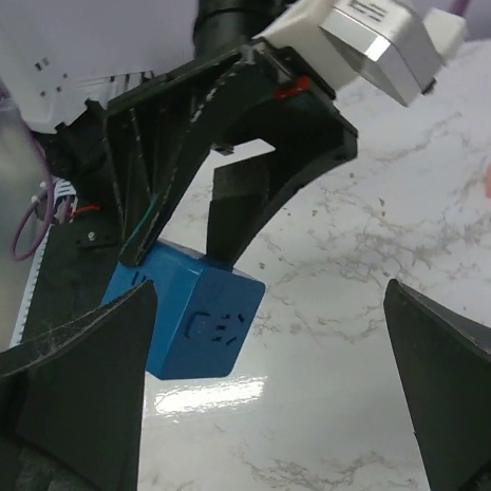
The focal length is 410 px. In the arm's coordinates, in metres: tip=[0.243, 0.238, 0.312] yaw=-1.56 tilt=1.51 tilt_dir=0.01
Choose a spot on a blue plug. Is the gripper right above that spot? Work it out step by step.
Blue plug: pixel (207, 301)
Where the gripper would land: (289, 451)
Error right in the image ≈ -0.034 m
Error up in the image ≈ 0.024 m
Image right, in the arm's axes = (cos(yaw), sin(yaw)) = (cos(-1.56), sin(-1.56)) = (0.011, -1.000)
Image up, in the arm's axes = (-sin(yaw), cos(yaw)) = (1.000, 0.011)
Move = error right × image right + error up × image up = -0.034 × (0.011, -1.000) + 0.024 × (1.000, 0.011) = (0.024, 0.034) m
Goal = tip + move = (0.243, 0.238) + (0.024, 0.034) = (0.267, 0.272) m
Distance to move = √(0.024² + 0.034²) = 0.042 m
Lined up (within 0.02 m)? 0.042 ≥ 0.02, so no
